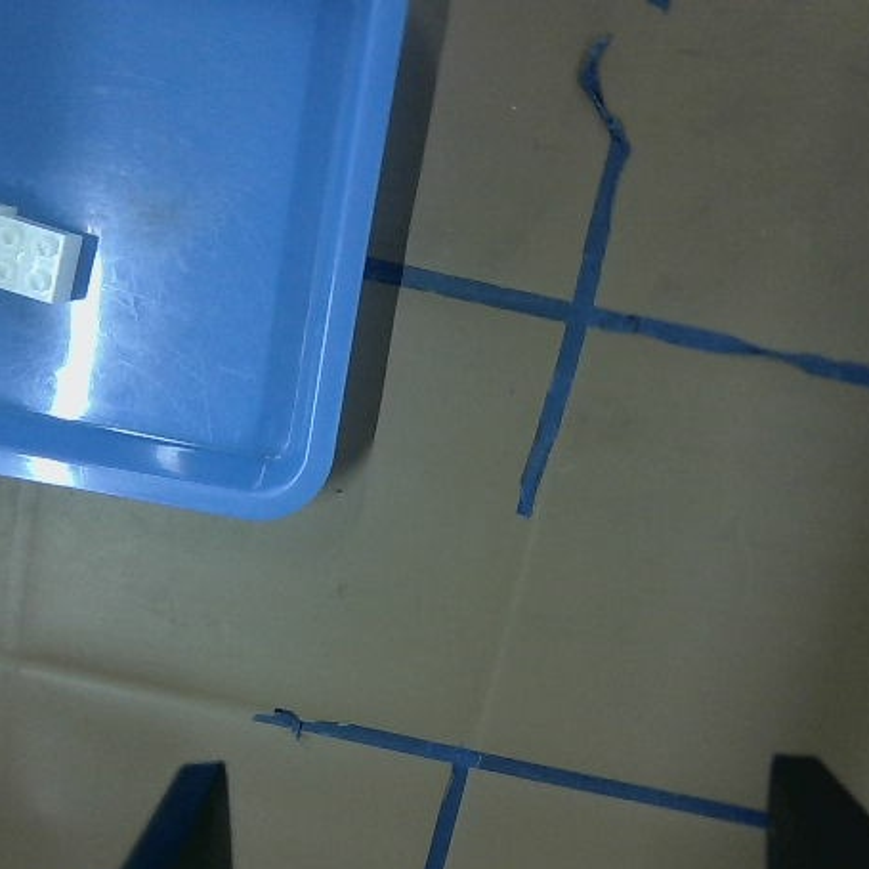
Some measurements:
Query: With depth held fixed, what translation aligns the gripper with the blue tray at pixel <205, 134>? Measure in millimeters.
Result: left by 114; up by 177
Query: Given the gripper's current pointing direction, how far ahead of the fingertips is the blue tray at pixel <205, 134>? Measure in millimeters.
Result: 263
